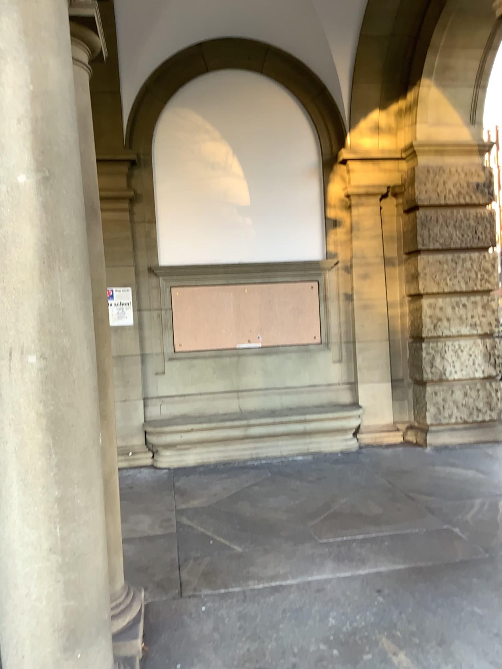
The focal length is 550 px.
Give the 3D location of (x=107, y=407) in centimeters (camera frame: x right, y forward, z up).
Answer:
(-71, 274, -40)

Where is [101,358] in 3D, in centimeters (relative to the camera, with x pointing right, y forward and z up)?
(-72, 269, -15)

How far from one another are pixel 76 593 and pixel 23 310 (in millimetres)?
1056

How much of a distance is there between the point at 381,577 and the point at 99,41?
3.35 m

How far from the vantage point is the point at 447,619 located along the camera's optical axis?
9.16 feet

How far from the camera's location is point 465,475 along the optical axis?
496 centimetres

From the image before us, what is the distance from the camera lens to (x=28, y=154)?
1980 mm

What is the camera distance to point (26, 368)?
198 centimetres

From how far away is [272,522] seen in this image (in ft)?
13.6

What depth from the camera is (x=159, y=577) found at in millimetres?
3373

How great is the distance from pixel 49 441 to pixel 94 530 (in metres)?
0.40

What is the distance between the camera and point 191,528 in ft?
13.5

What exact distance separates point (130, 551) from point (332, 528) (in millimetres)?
1419

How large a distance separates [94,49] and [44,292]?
1600mm

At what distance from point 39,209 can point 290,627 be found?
2.33 metres

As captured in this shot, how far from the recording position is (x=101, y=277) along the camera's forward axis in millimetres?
2812

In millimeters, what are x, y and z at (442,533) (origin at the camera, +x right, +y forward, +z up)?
(1322, 3811, -1419)

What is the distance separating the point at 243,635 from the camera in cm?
276
